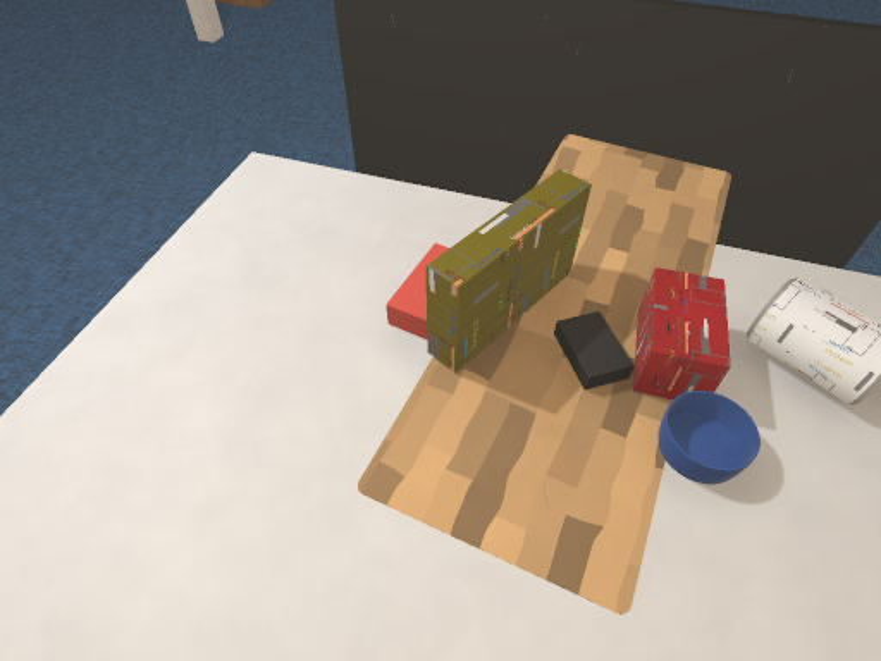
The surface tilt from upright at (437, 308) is 0 degrees.
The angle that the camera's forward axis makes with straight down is 40 degrees.
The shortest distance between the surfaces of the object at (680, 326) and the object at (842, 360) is 3.4 cm.
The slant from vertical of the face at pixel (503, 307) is 0 degrees.
